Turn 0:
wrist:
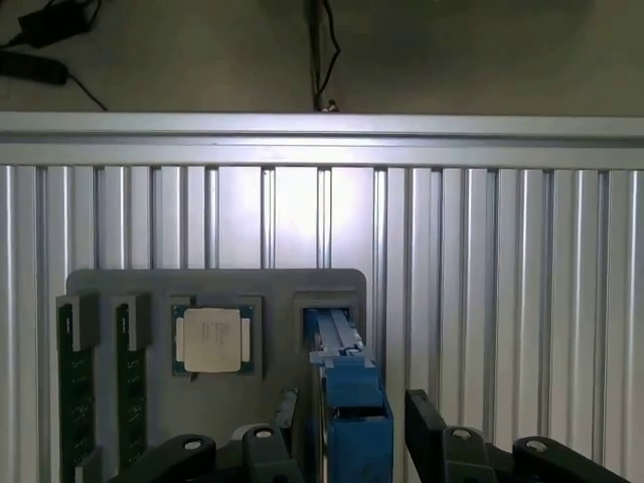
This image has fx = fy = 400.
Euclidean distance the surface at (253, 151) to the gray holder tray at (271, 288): 96 mm.
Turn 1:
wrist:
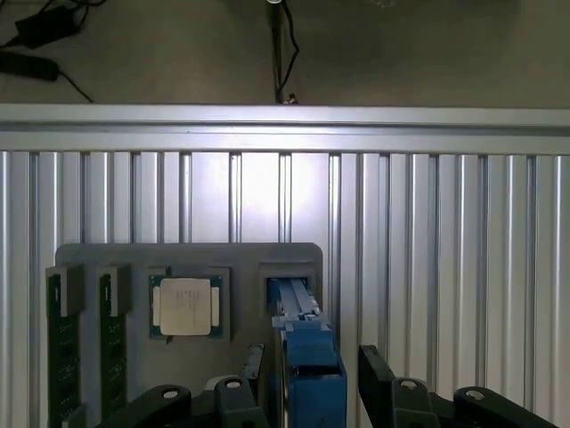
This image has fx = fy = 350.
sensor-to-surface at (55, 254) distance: 269 mm.
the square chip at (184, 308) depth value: 253 mm.
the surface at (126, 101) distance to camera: 1115 mm.
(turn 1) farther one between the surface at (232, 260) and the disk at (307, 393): The surface at (232, 260).
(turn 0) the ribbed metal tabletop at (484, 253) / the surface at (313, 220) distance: 123 mm.
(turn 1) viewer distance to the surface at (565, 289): 282 mm.
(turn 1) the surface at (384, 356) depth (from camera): 278 mm.
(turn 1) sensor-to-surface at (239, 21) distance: 1125 mm.
